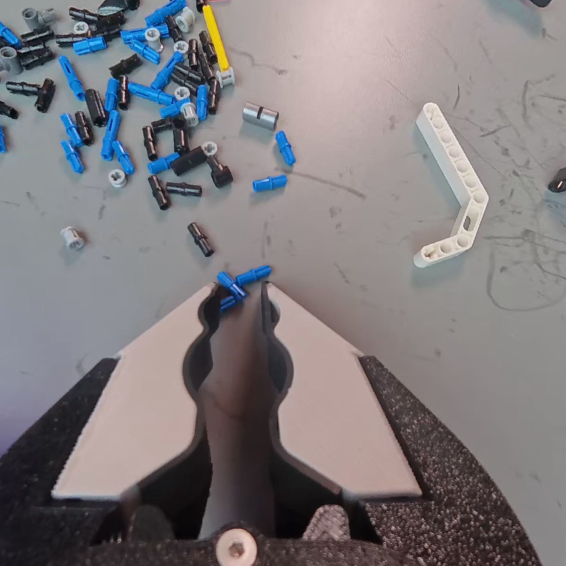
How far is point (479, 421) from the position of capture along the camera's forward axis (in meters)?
0.146

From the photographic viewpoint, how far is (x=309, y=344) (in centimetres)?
10.1

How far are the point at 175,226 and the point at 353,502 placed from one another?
136 millimetres

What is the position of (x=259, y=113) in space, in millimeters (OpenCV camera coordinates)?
(-13, -76, 176)

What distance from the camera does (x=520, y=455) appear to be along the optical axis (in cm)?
14.3

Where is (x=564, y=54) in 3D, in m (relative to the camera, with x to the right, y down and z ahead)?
(0.139, -0.111, 0.210)

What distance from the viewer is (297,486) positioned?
0.223 feet

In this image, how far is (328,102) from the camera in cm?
19.0

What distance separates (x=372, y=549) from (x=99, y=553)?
40 mm

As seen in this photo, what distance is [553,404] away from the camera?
15.1cm

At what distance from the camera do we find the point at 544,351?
0.520ft

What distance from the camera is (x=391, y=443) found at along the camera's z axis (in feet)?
0.235

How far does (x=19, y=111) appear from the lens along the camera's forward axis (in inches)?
6.82

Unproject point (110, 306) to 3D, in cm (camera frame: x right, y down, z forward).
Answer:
(-7.7, 1.2, 14.7)
